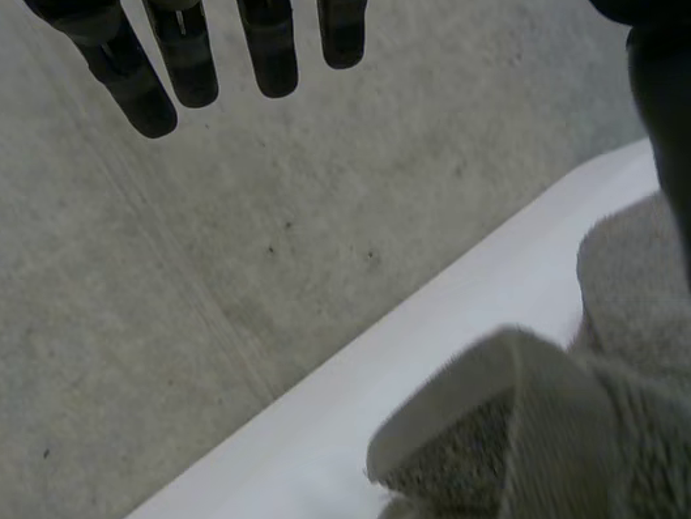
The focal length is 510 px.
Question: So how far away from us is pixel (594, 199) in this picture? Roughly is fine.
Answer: Approx. 26 in.

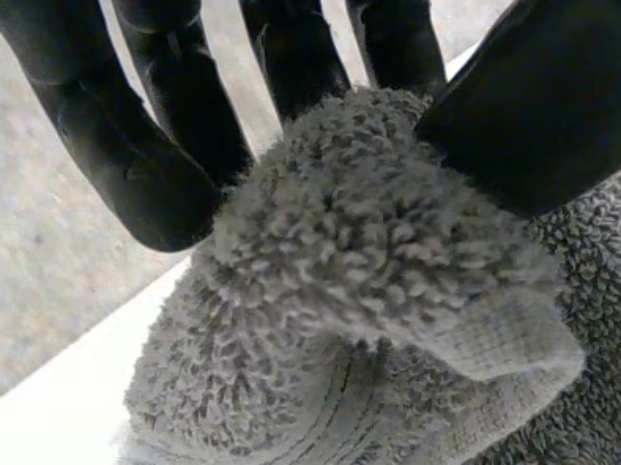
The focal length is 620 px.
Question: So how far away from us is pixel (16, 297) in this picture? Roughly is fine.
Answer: Approx. 23 in.

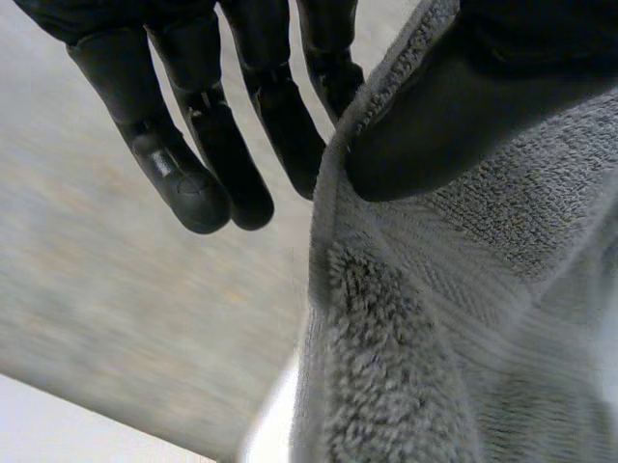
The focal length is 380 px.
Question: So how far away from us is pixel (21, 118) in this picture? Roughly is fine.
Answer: Approx. 21 in.

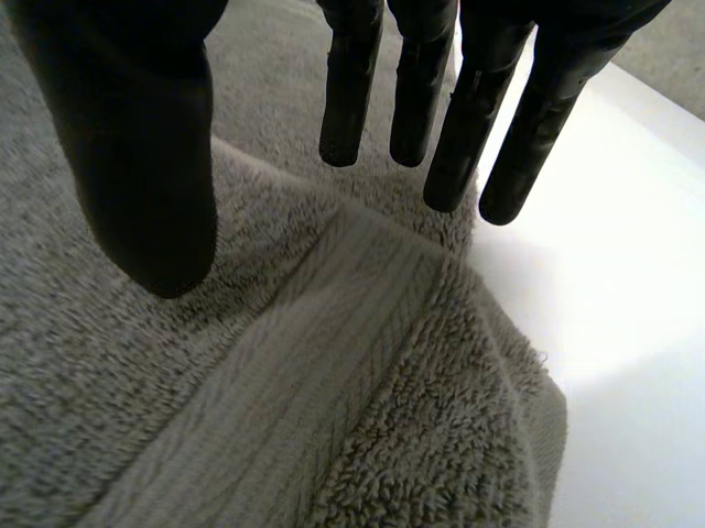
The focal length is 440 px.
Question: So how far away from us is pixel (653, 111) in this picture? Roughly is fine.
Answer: Approx. 19 in.

